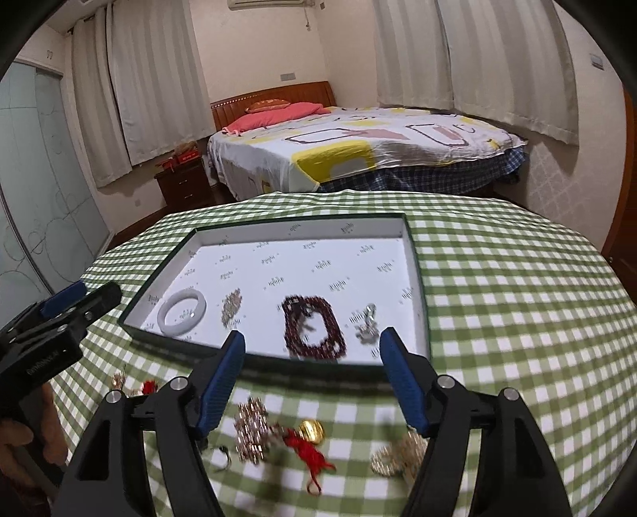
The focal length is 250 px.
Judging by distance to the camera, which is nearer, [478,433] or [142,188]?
[478,433]

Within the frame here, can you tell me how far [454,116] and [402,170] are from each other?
1.076 meters

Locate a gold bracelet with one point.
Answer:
(399, 454)

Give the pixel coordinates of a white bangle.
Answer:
[182, 311]

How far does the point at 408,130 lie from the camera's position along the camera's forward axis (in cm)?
77.7

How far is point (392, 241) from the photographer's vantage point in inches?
12.25

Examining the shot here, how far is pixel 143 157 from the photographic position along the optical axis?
1.737 m

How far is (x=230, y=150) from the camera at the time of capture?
1.198 metres

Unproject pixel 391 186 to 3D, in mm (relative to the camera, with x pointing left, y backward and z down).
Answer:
(-203, -638, -200)

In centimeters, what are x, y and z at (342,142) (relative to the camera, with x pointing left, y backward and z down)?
(-6.5, -59.1, -30.4)

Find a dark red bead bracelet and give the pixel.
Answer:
(313, 327)

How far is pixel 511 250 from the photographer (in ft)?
0.868

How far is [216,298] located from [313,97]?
2.817m

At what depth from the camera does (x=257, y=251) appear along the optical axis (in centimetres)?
34.1

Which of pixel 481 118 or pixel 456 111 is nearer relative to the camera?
pixel 481 118

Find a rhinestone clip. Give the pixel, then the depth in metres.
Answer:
[232, 304], 0.255 metres

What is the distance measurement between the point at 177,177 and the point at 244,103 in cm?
104.1

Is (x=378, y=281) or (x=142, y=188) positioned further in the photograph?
(x=142, y=188)

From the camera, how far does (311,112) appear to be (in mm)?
1944

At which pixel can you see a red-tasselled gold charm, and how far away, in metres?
(309,436), 0.135 metres

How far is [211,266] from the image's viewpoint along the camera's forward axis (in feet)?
1.089

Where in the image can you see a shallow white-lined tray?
[411, 262]

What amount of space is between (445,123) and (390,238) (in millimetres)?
1055
